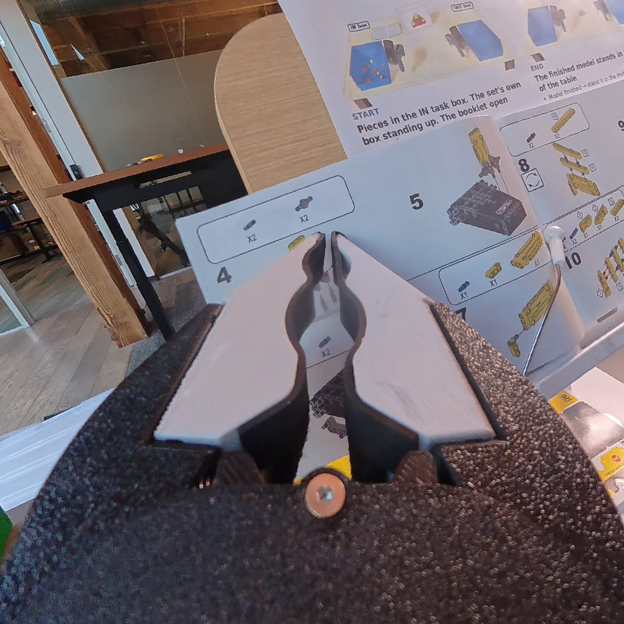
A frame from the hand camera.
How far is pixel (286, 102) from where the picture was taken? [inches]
About 6.4 in
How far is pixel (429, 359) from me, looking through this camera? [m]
About 0.080 m
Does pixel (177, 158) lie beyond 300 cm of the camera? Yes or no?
No
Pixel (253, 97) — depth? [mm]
About 160 mm
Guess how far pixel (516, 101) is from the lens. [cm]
About 19.1 cm
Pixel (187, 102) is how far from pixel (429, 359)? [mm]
About 3750 mm
